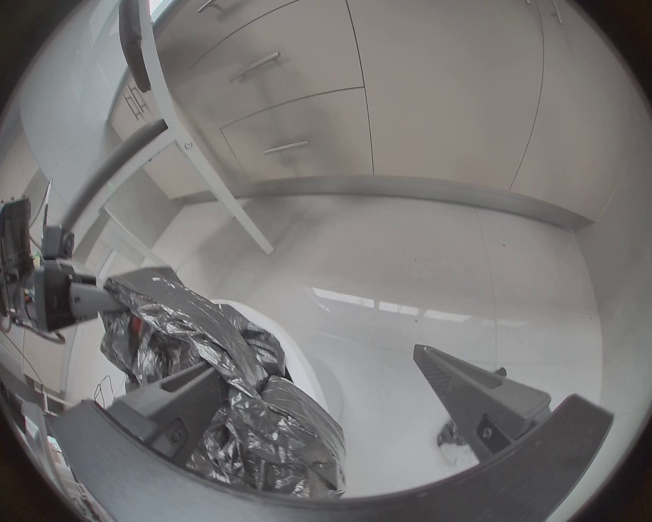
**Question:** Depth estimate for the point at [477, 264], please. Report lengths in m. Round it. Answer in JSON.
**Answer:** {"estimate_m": 0.35}

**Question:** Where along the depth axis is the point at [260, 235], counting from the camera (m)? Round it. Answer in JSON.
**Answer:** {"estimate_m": 0.47}

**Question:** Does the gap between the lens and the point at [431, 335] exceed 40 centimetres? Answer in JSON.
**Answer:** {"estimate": false}

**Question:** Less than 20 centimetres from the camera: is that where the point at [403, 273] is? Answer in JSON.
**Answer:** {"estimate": false}

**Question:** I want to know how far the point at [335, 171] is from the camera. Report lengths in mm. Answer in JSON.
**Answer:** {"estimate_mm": 477}

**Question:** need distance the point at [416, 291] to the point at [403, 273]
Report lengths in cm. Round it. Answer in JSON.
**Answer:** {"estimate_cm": 5}

